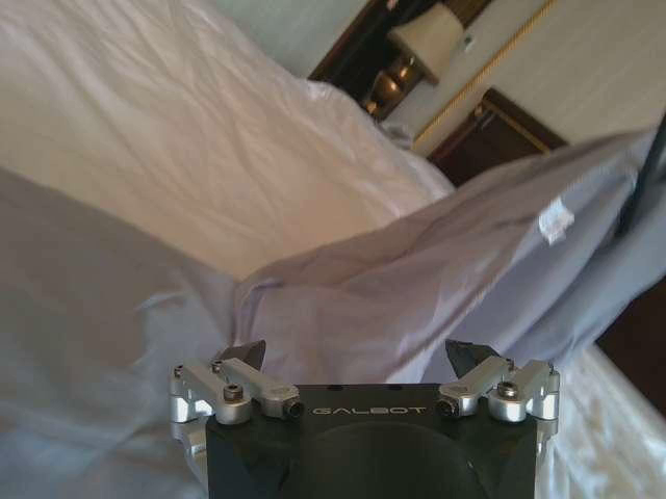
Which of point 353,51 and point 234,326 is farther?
point 353,51

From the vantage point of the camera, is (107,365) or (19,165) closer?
(107,365)

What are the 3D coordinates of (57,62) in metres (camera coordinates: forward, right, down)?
(0.415, -0.282, -0.196)

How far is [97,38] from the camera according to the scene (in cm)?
52.2

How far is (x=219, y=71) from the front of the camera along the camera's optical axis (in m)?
0.85

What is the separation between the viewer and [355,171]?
3.385 feet

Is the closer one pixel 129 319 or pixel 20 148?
pixel 129 319

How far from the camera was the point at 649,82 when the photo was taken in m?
1.81

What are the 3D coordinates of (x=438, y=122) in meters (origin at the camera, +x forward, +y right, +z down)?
(2.549, 0.649, -0.828)

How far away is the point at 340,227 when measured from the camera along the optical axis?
0.70 m

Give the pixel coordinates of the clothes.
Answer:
(436, 281)

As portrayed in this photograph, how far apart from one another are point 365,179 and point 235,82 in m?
0.38

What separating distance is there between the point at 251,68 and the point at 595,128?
1680 mm

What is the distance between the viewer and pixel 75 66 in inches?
17.13

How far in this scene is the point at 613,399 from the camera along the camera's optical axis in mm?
958

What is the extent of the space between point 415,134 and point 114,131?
2.44m

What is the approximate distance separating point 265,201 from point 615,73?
2110 millimetres

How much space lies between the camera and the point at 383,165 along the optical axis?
4.150 feet
